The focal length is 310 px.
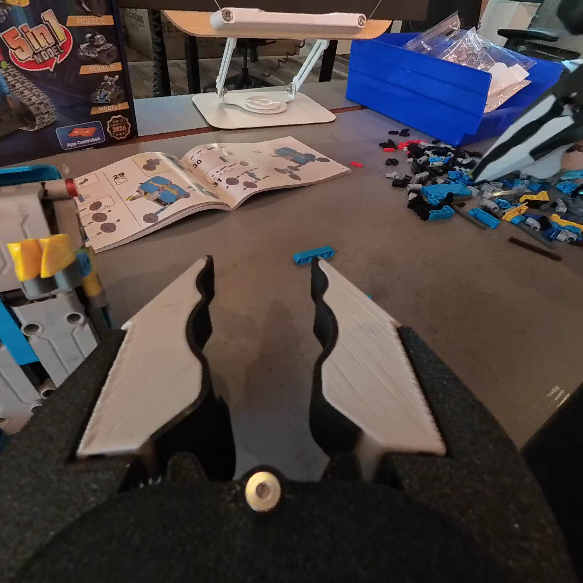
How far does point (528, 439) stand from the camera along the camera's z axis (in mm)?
199

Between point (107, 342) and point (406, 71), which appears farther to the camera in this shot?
point (406, 71)

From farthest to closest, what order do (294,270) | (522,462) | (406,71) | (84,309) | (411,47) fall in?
(411,47) → (406,71) → (294,270) → (84,309) → (522,462)

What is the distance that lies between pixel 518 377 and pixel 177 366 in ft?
0.794

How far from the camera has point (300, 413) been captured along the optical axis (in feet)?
0.621

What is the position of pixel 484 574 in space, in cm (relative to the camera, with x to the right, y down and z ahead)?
(2.6, 3.9, 4.6)

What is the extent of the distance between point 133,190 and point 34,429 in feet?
0.973

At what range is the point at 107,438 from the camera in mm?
61

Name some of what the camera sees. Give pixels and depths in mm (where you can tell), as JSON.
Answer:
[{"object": "blue bin", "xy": [431, 90], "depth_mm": 508}, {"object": "grey table", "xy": [419, 319], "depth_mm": 254}, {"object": "open instruction booklet", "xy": [209, 183]}, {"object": "small blue beam", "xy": [313, 254]}, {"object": "white stand", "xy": [266, 106], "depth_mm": 532}]

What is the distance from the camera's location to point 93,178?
1.045 feet

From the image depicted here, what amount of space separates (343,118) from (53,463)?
62.7 centimetres

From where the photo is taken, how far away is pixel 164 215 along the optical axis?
0.927 ft

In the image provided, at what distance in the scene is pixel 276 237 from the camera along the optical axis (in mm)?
303

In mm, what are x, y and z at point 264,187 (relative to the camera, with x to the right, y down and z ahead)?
(-32, -114, 339)

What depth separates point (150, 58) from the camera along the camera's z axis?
2795 millimetres

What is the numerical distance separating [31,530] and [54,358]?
112mm

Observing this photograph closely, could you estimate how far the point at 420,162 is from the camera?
18.05 inches
